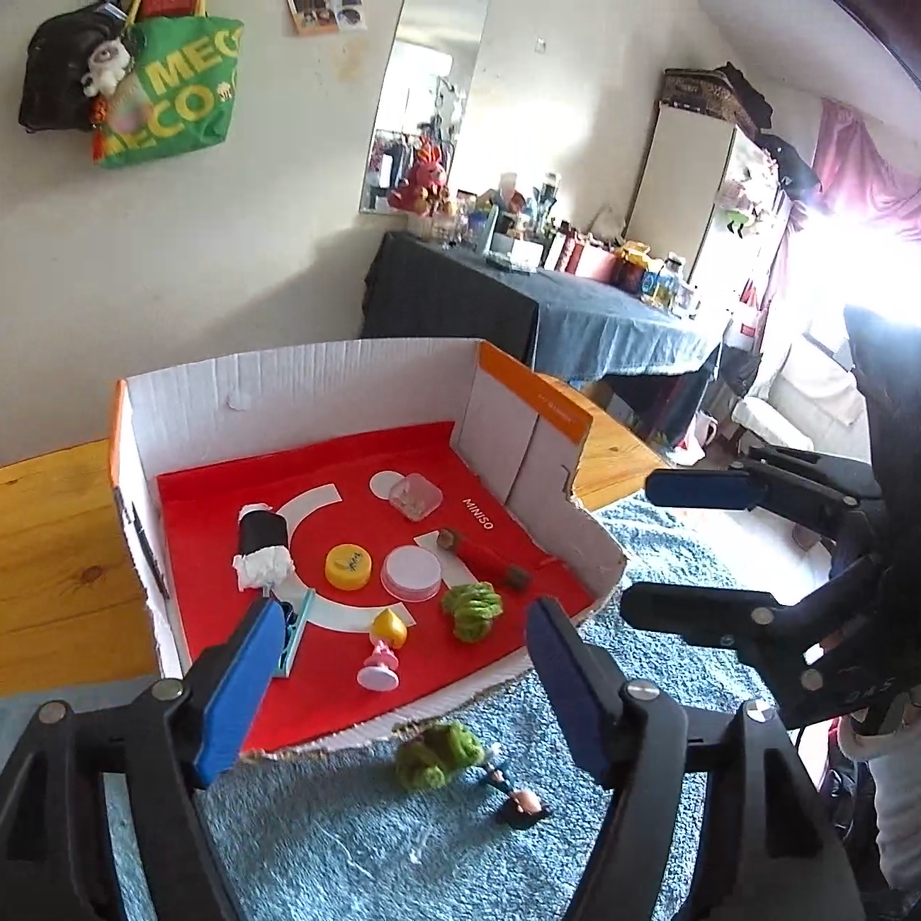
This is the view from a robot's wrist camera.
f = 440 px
Would someone who claims the black roll lies right of the image centre be mistaken?
yes
Within the frame, could more equal-width items be lined up side by side to the left of the black roll than to its right?
no
